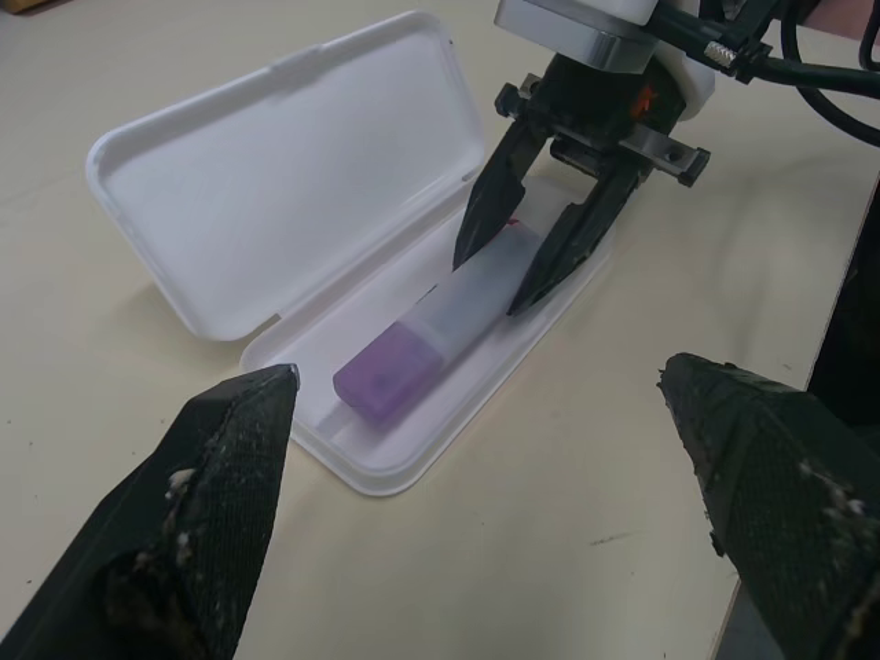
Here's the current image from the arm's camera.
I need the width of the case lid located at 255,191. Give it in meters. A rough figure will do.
0.09 meters

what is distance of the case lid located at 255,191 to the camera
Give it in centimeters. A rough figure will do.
22 centimeters

